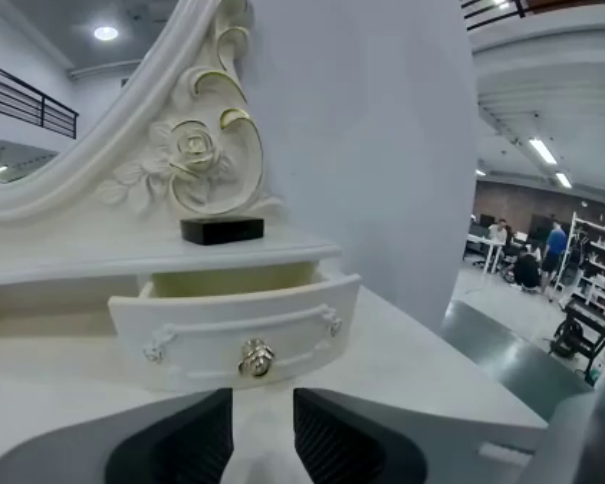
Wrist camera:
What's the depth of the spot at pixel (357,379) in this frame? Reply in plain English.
It's 15.7 cm away.
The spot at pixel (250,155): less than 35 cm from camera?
yes
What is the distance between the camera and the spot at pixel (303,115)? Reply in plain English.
About 32.7 cm.
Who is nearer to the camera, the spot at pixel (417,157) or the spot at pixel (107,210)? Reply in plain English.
The closer one is the spot at pixel (107,210).
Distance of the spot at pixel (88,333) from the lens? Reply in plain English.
Its depth is about 15.4 cm.
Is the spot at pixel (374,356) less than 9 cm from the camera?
no
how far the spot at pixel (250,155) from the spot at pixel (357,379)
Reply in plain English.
Looks like 27.2 cm.
